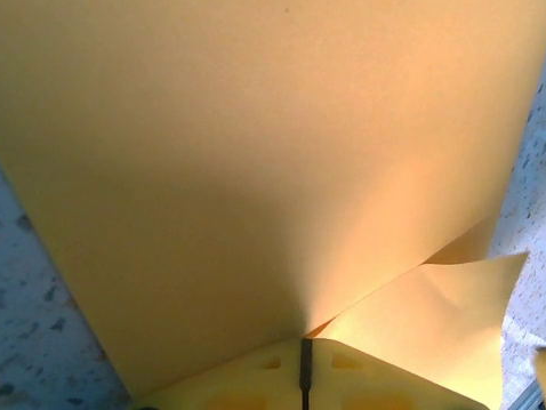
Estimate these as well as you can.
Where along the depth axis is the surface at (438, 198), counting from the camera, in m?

I'd estimate 0.100 metres.

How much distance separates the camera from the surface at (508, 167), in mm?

It's roughly 115 millimetres from the lens.

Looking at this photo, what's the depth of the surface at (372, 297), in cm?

Roughly 10.1 centimetres.

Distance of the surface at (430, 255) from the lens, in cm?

Somewhere near 10.9 centimetres.

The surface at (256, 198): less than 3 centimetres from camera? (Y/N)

N.

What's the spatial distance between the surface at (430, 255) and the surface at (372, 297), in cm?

Approximately 2.0 centimetres.

